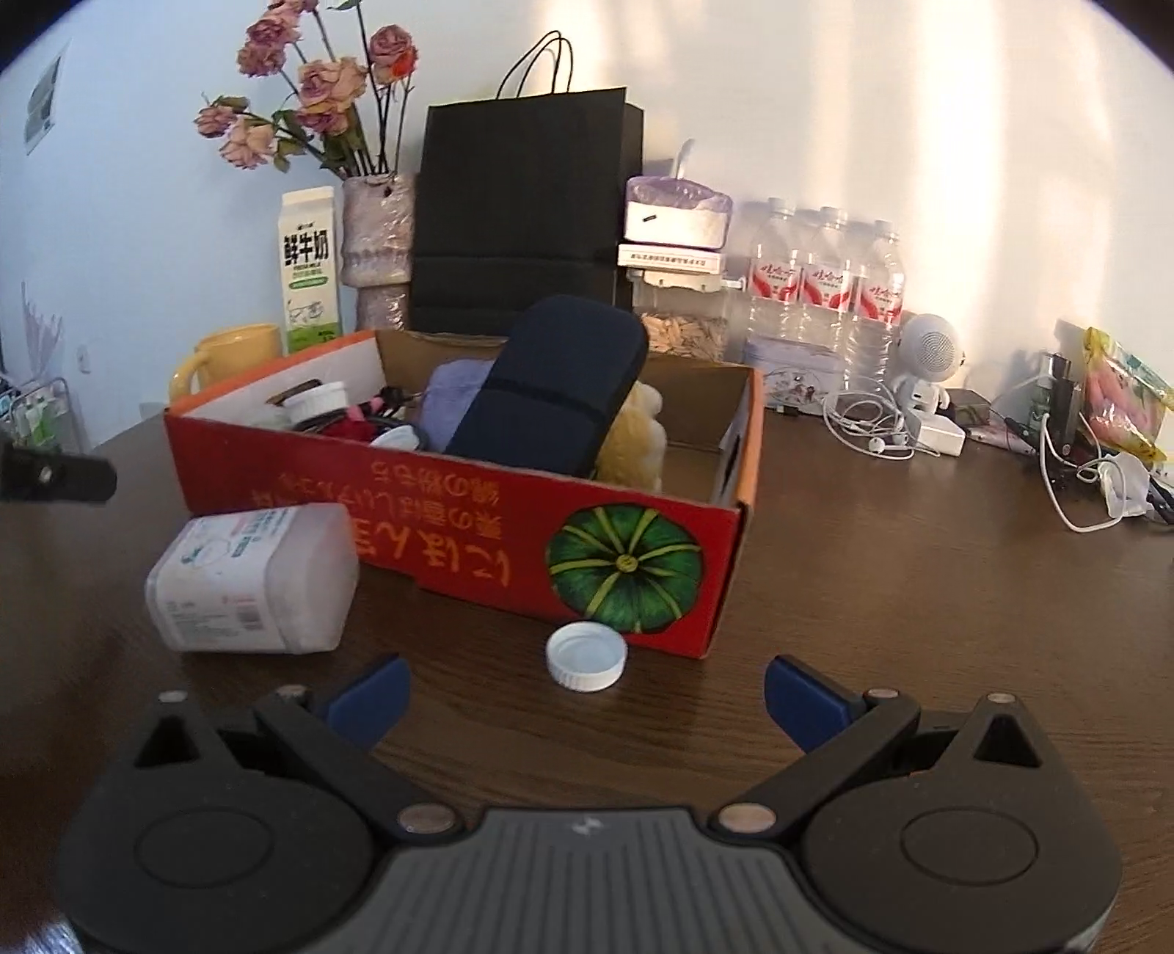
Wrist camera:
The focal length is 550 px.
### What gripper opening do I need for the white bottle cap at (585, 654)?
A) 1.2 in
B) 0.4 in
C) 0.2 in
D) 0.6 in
A

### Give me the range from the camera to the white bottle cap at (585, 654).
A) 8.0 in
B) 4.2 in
A

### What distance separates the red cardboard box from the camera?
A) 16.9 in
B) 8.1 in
B

